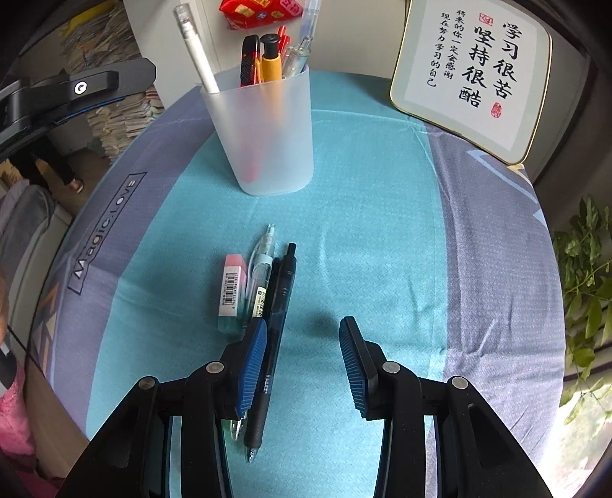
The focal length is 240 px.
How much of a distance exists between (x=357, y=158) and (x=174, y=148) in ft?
0.725

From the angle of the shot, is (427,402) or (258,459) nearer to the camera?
(427,402)

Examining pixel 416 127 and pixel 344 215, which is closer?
pixel 344 215

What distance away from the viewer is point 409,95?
21.8 cm

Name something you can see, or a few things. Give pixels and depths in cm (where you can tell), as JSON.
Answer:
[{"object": "cup", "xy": [264, 134], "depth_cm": 13.2}, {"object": "clear pen", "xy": [260, 268]}, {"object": "pink-and-green eraser", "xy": [231, 291], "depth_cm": 13.6}, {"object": "black pen", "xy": [277, 318], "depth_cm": 13.2}, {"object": "white pen", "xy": [197, 58]}]

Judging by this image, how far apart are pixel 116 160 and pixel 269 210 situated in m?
0.306

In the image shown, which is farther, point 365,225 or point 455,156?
point 455,156

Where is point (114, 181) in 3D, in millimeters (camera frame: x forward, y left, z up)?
(231, 259, 110)

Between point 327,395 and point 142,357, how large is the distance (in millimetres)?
131

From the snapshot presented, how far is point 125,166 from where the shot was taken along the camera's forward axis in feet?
0.794

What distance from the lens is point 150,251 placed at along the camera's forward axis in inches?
6.76

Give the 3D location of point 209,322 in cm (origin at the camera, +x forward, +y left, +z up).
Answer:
(14.1, 6.1, -4.0)

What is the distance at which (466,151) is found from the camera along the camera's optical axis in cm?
19.9

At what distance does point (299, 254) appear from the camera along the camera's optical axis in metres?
0.159

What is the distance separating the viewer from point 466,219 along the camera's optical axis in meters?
0.162

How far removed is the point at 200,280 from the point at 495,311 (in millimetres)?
215

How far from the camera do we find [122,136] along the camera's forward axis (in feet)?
2.964

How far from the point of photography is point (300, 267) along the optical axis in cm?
15.4
